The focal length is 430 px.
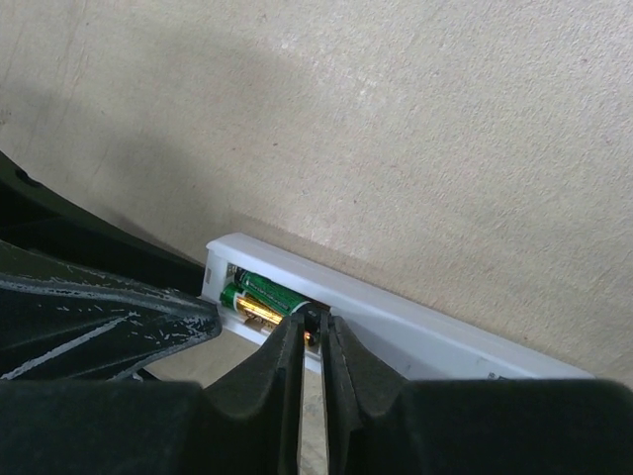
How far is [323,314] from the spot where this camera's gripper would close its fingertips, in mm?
8

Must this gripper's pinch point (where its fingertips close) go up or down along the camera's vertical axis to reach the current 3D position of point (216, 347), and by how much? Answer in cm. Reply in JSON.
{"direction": "down", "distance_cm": 2.5}

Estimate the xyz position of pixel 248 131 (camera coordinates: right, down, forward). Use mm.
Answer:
(-28, -44, 177)

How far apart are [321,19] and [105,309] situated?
12.7 cm

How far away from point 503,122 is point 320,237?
7.8 cm

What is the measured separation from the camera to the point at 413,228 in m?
0.158

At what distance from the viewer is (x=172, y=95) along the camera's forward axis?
18.8 centimetres

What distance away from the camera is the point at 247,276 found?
169mm

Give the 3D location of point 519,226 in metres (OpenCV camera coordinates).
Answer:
(0.068, -0.004, 0.144)

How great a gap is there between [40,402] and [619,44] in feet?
0.520

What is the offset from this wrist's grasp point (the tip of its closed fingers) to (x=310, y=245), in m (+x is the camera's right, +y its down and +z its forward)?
(-0.001, -0.025, 0.028)

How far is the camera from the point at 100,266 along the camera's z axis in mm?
164

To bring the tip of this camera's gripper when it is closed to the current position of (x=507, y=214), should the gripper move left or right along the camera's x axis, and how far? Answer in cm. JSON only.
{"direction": "right", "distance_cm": 6.6}

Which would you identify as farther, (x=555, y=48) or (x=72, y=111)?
(x=72, y=111)

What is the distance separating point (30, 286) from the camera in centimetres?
12.2

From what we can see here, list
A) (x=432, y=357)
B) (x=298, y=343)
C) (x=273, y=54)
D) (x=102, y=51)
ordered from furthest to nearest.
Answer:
(x=102, y=51)
(x=273, y=54)
(x=432, y=357)
(x=298, y=343)

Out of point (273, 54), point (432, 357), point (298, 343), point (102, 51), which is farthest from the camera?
point (102, 51)

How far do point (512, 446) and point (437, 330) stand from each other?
0.120m

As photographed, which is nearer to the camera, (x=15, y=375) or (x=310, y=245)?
(x=15, y=375)

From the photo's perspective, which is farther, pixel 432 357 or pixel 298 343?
pixel 432 357

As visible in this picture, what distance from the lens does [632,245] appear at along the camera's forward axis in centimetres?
13.2

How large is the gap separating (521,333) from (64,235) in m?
0.167

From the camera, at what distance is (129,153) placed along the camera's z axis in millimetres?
205

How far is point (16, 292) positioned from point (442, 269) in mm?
139

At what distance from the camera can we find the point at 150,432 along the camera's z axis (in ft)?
0.104

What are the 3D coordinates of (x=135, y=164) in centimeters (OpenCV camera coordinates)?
(-8.6, -3.4, 20.4)

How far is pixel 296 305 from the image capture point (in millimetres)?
161
